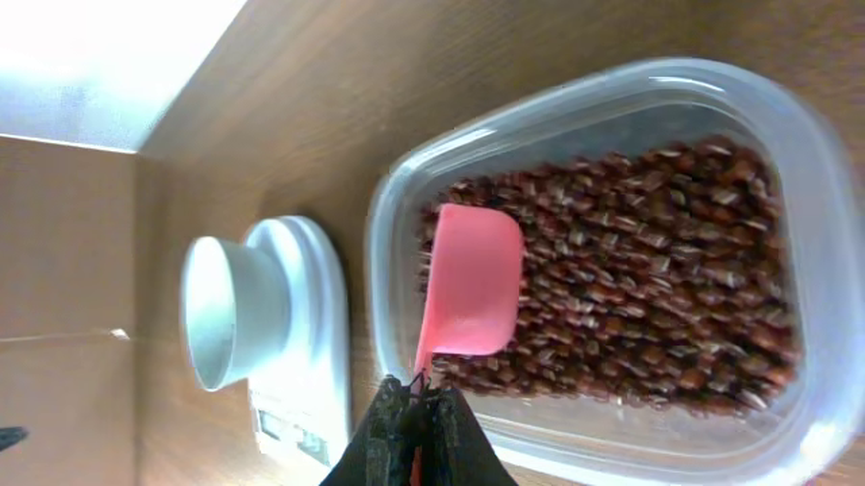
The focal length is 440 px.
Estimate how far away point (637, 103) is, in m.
0.125
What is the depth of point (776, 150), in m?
0.098
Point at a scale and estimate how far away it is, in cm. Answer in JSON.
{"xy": [299, 386], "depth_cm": 36.1}
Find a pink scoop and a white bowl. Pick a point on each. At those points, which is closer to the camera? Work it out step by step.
Pink scoop: pixel (476, 263), depth ≈ 11.6 cm
White bowl: pixel (233, 285), depth ≈ 30.7 cm
Compare the depths: 11.6 < 30.7
Closer: pink scoop
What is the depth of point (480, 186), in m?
0.189
